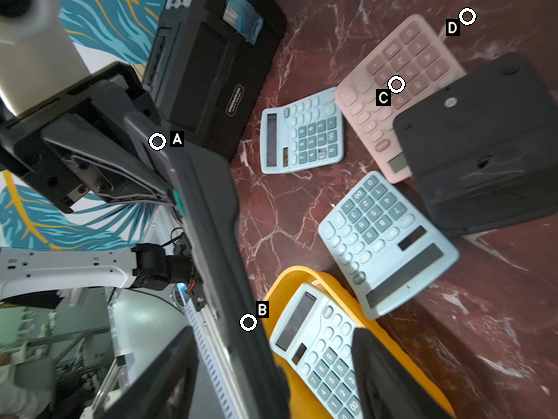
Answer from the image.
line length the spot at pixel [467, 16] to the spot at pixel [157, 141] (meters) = 0.39
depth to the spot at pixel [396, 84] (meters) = 0.29
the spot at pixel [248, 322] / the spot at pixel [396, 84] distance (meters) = 0.31
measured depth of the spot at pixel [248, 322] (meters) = 0.08
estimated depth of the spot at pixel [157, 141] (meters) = 0.10
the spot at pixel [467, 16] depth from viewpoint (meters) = 0.29
